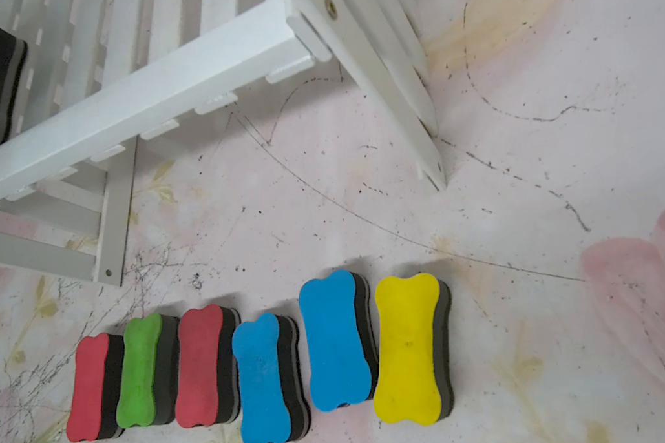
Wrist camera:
Compared to 20 mm, is the blue eraser at (334, 301) wider? Answer: yes
